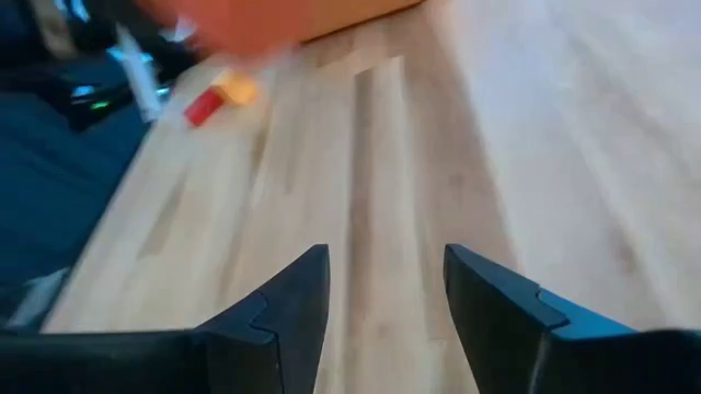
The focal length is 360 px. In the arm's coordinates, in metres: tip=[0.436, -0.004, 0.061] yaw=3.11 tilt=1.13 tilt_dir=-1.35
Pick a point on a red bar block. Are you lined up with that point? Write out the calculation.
Red bar block: at (208, 103)
Where the gripper would land if lowered vertically: (454, 330)
Gap right in the picture ≈ -0.227 m
Gap up in the picture ≈ 0.290 m
Picture right, in the arm's axes = (cos(yaw), sin(yaw)) = (cos(3.11), sin(3.11)) = (-1.000, 0.032)
Picture up, in the arm's axes = (-sin(yaw), cos(yaw)) = (-0.032, -1.000)
Move = gap right · picture right + gap up · picture up = -0.227 · (-1.000, 0.032) + 0.290 · (-0.032, -1.000) = (0.218, -0.297) m
New position = tip + move = (0.436, -0.004) + (0.218, -0.297) = (0.654, -0.301) m
Distance to move = √(0.218² + (-0.297)²) = 0.368 m
Lined up (within 0.02 m)? 0.368 ≥ 0.02, so no
